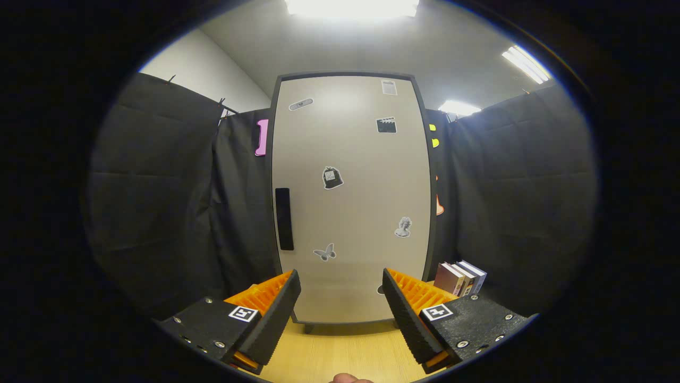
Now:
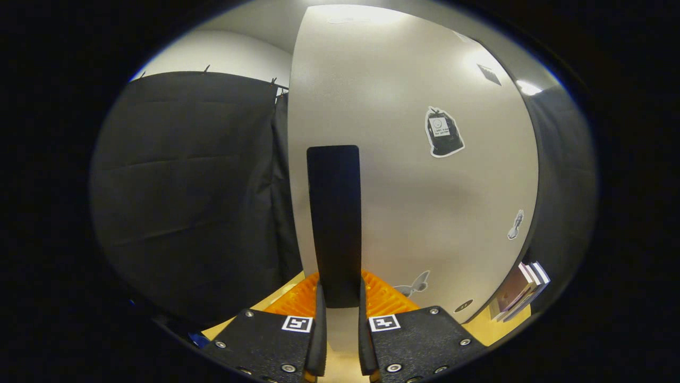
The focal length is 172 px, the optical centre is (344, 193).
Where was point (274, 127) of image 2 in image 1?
[213, 151]
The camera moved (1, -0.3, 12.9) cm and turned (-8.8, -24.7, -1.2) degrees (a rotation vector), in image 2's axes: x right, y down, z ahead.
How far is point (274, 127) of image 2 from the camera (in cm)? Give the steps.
In image 1: (213, 151)
Lens distortion: too large to triangulate
Depth by eye ≈ 93.7 cm
